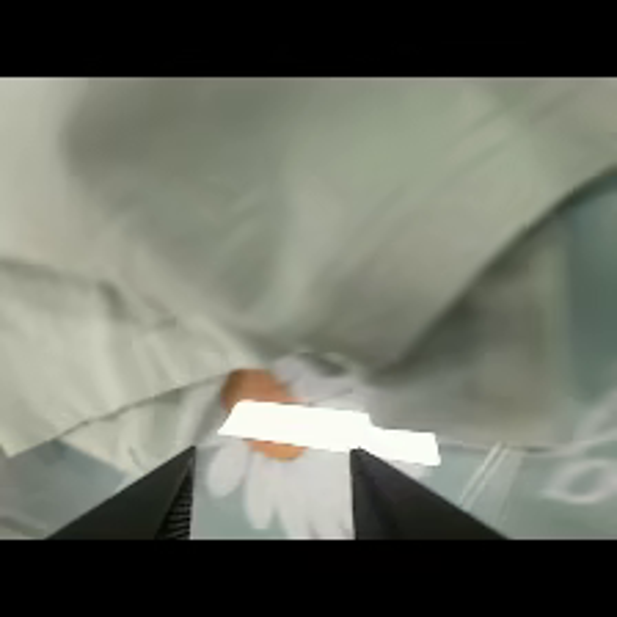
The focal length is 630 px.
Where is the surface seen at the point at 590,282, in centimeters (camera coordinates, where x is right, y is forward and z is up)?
(7.5, 14.7, 1.4)

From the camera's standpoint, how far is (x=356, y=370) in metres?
0.204

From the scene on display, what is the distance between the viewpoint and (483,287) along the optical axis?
0.164 m

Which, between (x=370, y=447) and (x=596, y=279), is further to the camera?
(x=370, y=447)

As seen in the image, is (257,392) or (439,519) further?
(257,392)

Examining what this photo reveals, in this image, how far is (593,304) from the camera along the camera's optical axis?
0.488 feet

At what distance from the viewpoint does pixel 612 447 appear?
162 mm

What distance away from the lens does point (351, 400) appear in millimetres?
210

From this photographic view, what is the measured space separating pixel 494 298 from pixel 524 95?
5.0cm

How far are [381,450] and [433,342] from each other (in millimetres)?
47

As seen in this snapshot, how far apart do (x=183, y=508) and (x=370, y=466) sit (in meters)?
0.053

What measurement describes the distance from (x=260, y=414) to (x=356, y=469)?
0.065 metres

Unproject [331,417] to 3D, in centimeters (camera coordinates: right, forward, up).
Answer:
(2.2, 21.9, -2.6)

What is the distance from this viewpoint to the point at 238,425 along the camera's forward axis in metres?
0.254

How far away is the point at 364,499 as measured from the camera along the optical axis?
0.577 ft

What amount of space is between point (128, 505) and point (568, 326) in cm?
11.4

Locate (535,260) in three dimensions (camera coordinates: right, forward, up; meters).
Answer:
(0.065, 0.153, 0.020)

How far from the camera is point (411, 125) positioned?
0.511 ft

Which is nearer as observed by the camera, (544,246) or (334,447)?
(544,246)

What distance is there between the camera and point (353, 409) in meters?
0.211

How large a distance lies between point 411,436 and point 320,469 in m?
0.045
